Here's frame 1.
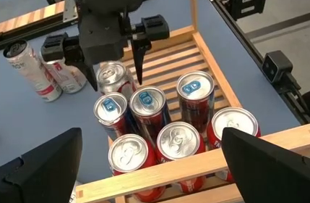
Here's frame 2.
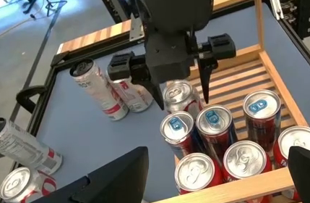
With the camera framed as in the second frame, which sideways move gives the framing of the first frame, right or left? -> right
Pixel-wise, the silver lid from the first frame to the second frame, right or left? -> right
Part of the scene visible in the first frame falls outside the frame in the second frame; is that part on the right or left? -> right
